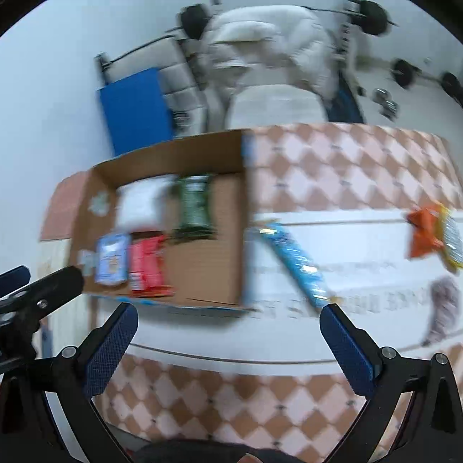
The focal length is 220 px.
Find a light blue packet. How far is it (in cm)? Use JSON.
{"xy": [296, 264], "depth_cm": 30.3}
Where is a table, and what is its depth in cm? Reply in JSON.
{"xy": [337, 171], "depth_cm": 34.8}
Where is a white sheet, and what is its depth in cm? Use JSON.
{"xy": [354, 232], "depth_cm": 31.4}
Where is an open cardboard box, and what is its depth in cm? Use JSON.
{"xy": [230, 232], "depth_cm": 35.8}
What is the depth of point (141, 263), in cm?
34.4
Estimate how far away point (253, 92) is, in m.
0.84
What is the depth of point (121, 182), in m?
0.41
